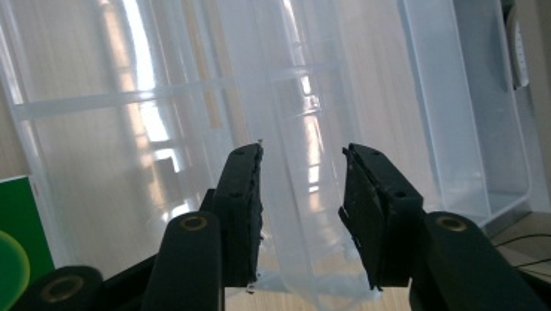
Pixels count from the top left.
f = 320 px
Operator: In the actual world, the spot at [137, 88] is how far from the spot at [231, 229]?
Robot: 230 millimetres
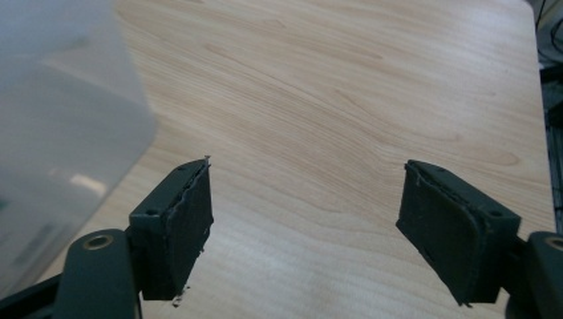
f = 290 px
Operator: In the actual world, the spot at [195, 96] is how far from the spot at [81, 134]?
Robot: 90 millimetres
